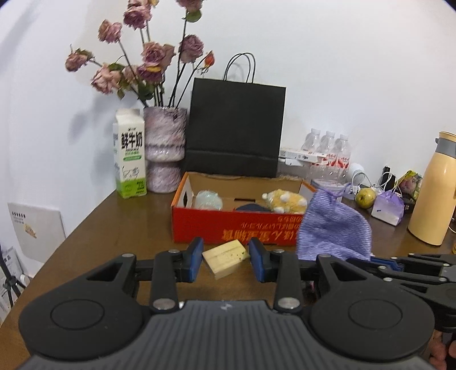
Q1. where is the black paper bag located at [233, 133] relative to the milk carton located at [128, 127] in camera left/right, up/down, forward/back terms?
(A) 26.1 cm left, then 0.3 cm down, then 7.8 cm forward
(B) 26.1 cm right, then 0.3 cm down, then 7.8 cm forward
A1. B

Q2. relative to the cardboard box located at [225, 225], is the black paper bag located at [233, 133] down or up in the photo
(A) down
(B) up
A2. B

Q3. If a person carried the cardboard box located at [225, 225] to the black paper bag located at [233, 133], would they be moving it farther from the camera or closer to the camera?
(A) farther
(B) closer
A3. A

Q4. Is the pale yellow block located at [224, 258] closer to the camera than the milk carton located at [128, 127]? Select closer if so, farther if not.
(A) closer
(B) farther
A4. A

Q5. When the milk carton located at [128, 127] is moved to the cardboard box located at [225, 225], does it go right or left in the photo?
(A) left
(B) right
A5. B

Q6. Quick check: is the black paper bag located at [233, 133] less than 20 cm wide?
(A) Yes
(B) No
A6. B

Q7. To get the milk carton located at [128, 127] over to the pale yellow block located at [224, 258], would it have to go right or left in the image?
(A) left
(B) right
A7. B

